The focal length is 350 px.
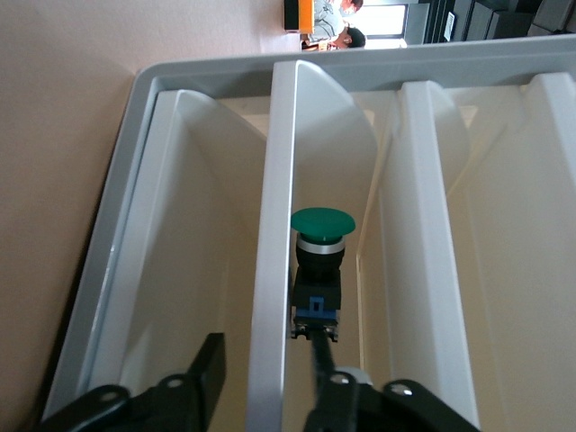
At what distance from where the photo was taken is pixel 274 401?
114 millimetres

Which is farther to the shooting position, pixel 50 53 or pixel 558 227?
pixel 558 227

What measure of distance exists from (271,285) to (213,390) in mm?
50

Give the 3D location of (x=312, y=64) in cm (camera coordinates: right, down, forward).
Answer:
(1.1, -7.8, 17.3)

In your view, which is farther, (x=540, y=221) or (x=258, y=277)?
(x=540, y=221)

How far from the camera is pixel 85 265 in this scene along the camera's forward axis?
0.499 feet

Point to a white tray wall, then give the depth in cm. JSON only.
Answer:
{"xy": [274, 225], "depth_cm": 13.9}

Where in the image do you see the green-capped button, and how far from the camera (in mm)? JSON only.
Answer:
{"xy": [321, 261], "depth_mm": 205}

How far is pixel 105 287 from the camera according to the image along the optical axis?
14.9cm

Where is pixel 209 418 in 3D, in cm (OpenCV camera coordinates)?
(-3.1, 7.5, 13.0)

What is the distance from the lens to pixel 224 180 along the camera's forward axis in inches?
9.89

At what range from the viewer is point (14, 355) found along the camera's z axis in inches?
4.81

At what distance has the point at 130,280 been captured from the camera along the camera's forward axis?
15.3 centimetres

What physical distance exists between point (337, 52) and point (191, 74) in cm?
7.9

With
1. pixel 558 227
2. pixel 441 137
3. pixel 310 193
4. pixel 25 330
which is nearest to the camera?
pixel 25 330

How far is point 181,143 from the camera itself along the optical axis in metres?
0.195

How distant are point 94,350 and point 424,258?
140 millimetres

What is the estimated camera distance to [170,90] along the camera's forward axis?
0.196 meters

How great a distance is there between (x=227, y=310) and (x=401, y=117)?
0.601ft
